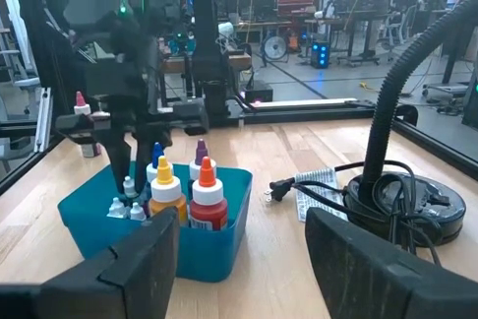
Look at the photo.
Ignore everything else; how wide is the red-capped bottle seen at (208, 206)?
Approximately 26 millimetres.
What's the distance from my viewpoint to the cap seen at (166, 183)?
Approximately 284 millimetres.
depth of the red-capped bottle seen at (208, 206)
Approximately 272 millimetres.
